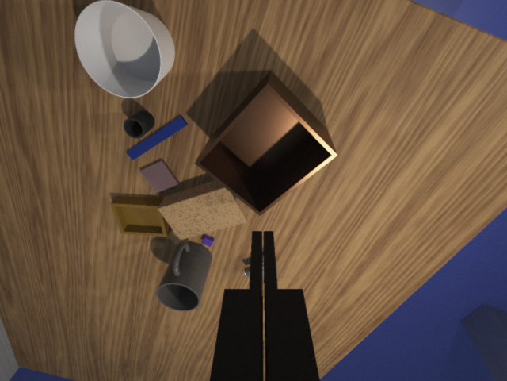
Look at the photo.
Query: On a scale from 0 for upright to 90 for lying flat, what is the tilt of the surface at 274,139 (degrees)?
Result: 90
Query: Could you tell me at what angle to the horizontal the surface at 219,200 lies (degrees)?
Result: 0
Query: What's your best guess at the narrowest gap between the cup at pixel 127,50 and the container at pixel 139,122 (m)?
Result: 0.042
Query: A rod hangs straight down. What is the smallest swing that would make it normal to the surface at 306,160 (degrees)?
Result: 90
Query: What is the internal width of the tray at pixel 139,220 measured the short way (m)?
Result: 0.060
